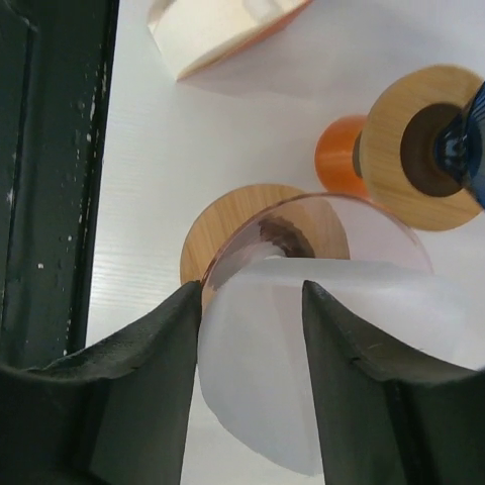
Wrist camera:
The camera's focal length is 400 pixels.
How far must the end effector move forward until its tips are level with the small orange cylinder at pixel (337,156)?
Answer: Roughly 0.215 metres ahead of the tips.
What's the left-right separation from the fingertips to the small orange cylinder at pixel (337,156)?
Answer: Around 0.079 metres right.
